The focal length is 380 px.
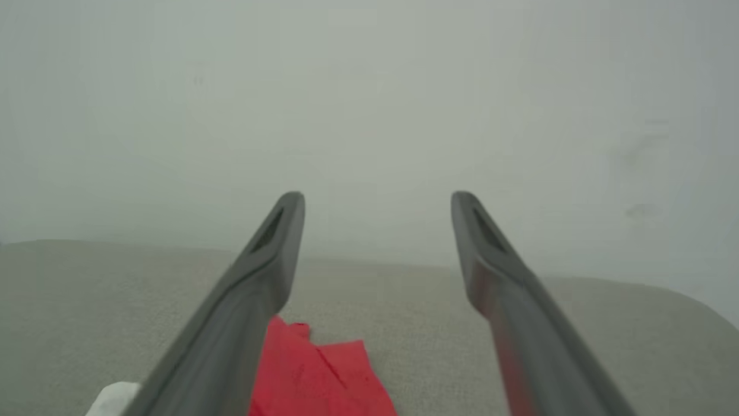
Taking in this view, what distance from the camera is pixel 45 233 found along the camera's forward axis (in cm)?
93.1

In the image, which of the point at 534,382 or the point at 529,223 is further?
the point at 529,223

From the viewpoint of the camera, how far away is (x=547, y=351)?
0.065 meters

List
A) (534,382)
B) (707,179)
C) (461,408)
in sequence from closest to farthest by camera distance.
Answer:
1. (534,382)
2. (461,408)
3. (707,179)

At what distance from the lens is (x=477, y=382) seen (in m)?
0.322

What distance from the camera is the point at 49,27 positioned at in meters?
0.704

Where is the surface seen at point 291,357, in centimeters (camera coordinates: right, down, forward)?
(-6.3, 12.1, 30.8)

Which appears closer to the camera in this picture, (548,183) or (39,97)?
(548,183)

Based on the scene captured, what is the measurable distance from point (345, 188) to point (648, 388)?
0.515 meters

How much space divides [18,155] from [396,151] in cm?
90.0

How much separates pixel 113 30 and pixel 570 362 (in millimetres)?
885

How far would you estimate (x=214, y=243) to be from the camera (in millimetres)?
814

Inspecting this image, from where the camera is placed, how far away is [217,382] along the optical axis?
64 millimetres

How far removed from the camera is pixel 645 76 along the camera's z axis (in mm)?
522

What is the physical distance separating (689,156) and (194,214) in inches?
35.89

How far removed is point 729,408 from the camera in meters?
0.288

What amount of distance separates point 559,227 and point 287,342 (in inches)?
20.32

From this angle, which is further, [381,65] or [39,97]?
[39,97]

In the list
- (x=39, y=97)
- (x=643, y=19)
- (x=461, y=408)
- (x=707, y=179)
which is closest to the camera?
(x=461, y=408)

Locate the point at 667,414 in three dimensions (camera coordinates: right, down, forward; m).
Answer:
(0.235, 0.164, 0.288)

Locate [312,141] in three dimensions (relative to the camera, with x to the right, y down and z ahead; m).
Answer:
(-0.103, -0.123, 0.676)

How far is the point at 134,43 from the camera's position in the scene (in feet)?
2.230

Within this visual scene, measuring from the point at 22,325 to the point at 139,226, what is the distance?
1.505 feet
